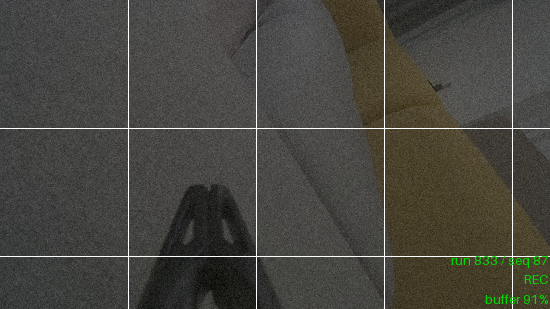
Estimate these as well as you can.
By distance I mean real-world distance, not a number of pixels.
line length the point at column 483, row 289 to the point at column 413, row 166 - 0.55 m.
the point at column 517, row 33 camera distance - 2.49 m.
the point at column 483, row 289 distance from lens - 0.84 m.
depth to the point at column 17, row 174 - 0.13 m.
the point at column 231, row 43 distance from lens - 1.68 m.
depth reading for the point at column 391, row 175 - 1.34 m.
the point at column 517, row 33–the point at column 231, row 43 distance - 1.85 m.
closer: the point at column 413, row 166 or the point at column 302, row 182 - The point at column 302, row 182.
